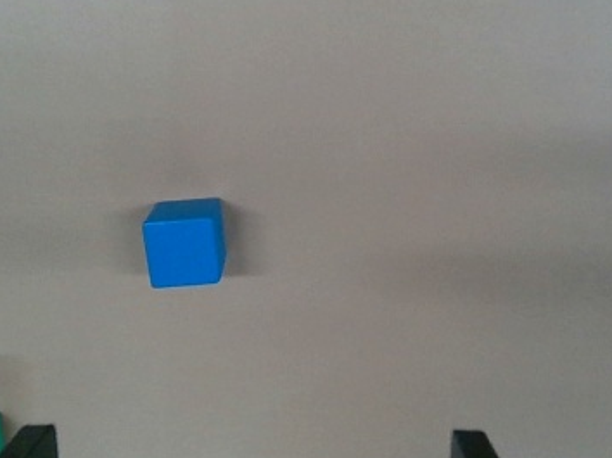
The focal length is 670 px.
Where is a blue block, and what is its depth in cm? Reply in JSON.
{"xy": [184, 230], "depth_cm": 45.6}
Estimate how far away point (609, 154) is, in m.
0.484
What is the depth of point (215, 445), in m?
0.565
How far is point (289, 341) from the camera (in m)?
0.534
